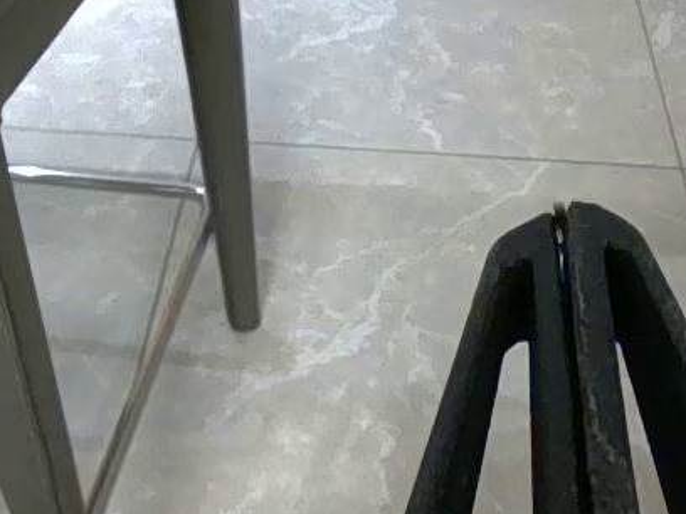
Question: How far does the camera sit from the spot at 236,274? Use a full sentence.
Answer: The z-distance from the camera to the spot at 236,274 is 104.3 cm.

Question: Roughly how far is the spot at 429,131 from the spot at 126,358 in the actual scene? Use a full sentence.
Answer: The Euclidean distance from the spot at 429,131 to the spot at 126,358 measures 49.0 cm.

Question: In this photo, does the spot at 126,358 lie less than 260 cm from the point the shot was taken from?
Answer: yes

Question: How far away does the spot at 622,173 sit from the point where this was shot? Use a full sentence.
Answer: The distance between the lens and the spot at 622,173 is 130.7 cm.

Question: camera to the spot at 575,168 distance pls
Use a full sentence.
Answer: Along the camera's viewing axis, the spot at 575,168 is 131.5 cm out.

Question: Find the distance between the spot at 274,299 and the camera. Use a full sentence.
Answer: From where the picture was taken, the spot at 274,299 is about 114.3 cm away.

